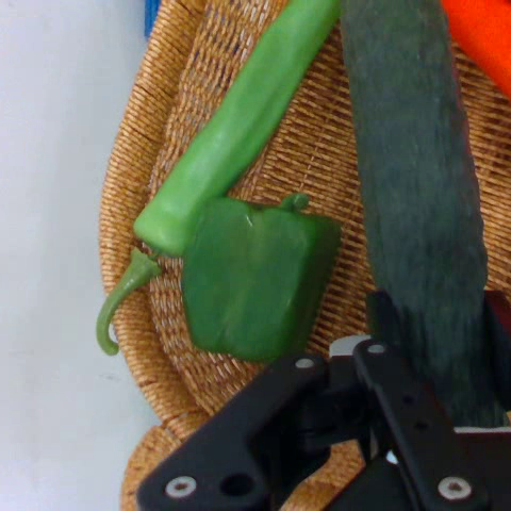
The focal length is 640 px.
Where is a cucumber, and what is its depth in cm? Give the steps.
Pixel: (417, 212)
Opposite edges: (366, 220), (479, 205)
Size in the image = sqrt((479 - 366)**2 + (220 - 205)**2) = 114 px
Actual size ~ 3.3 cm
Depth = focal length * actual size / size in the image = 640 * 3.3 / 114 = 18.5 cm
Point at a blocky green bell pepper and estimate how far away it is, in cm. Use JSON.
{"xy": [253, 278], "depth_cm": 29.5}
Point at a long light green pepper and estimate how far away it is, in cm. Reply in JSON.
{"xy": [242, 127], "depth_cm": 31.8}
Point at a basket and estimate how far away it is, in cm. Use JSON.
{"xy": [184, 75], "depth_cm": 33.0}
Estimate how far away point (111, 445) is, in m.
0.378
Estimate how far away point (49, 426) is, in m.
0.393
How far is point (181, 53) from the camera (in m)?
0.325
